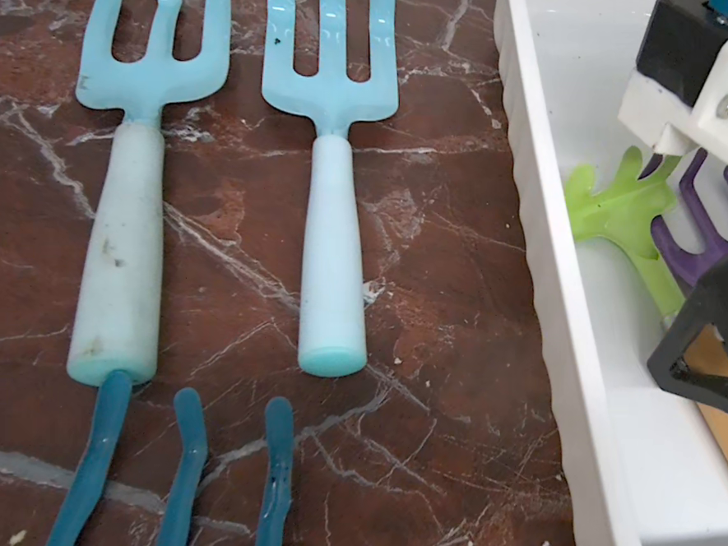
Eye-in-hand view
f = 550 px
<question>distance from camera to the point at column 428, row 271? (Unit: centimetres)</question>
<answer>Close to 25.6 centimetres.</answer>
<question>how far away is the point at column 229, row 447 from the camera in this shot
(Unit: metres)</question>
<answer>0.220 metres, roughly.</answer>
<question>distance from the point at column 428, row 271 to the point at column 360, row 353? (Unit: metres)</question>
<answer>I get 0.057 metres.</answer>
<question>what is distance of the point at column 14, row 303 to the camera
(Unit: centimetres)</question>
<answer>Maybe 24.3 centimetres.</answer>
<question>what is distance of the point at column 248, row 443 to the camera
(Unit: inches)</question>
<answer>Around 8.7 inches.</answer>
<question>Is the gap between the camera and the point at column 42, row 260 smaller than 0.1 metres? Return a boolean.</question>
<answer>False</answer>
